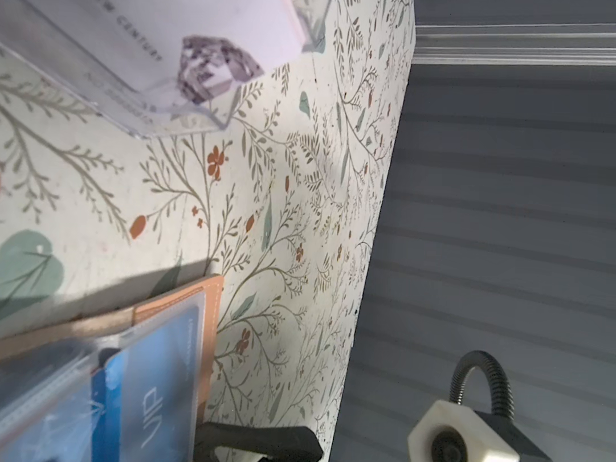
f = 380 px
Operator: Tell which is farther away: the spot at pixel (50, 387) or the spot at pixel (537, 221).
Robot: the spot at pixel (537, 221)
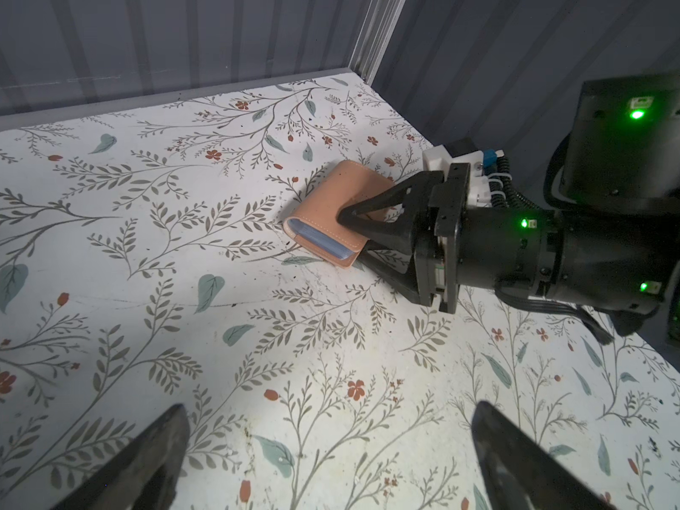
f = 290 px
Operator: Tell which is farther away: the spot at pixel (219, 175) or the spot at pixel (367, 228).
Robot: the spot at pixel (219, 175)
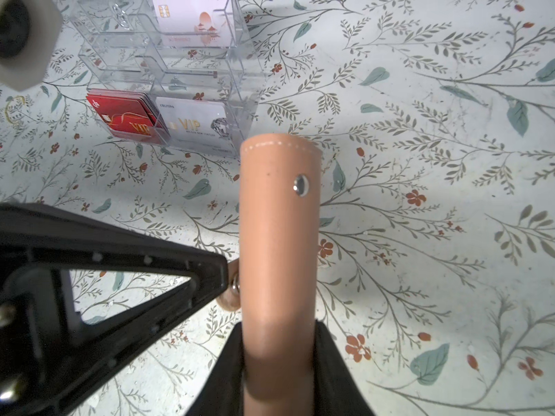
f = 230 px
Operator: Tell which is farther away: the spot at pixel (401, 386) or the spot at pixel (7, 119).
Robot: the spot at pixel (7, 119)
